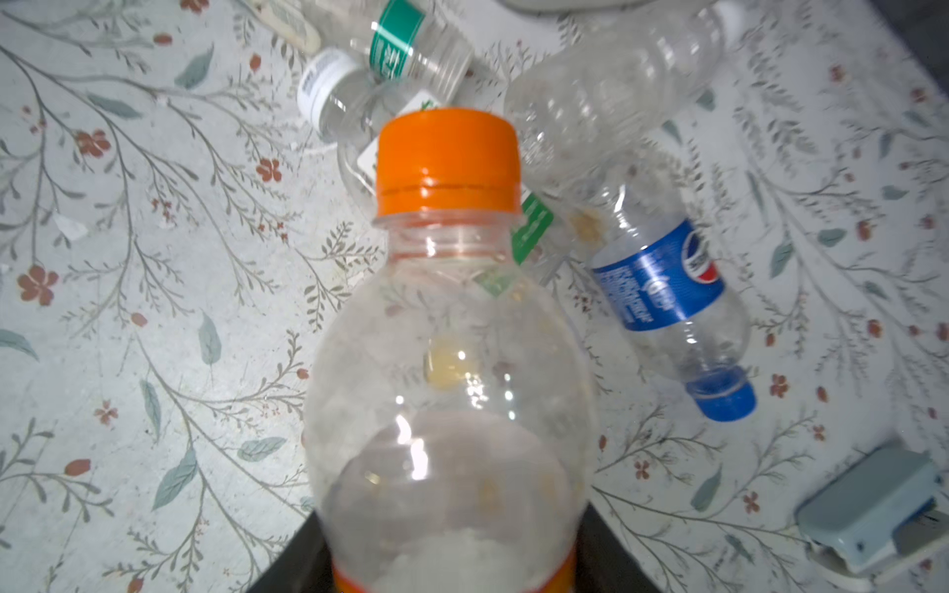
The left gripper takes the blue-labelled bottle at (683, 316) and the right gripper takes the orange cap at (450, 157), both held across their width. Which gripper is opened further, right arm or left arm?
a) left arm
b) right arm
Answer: a
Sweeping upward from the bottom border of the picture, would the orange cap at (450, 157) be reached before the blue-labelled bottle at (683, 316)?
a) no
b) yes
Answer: a
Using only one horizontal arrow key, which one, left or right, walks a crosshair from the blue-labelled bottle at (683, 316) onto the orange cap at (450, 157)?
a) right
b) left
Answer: b
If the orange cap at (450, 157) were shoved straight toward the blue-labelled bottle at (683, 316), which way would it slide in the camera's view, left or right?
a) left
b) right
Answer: b
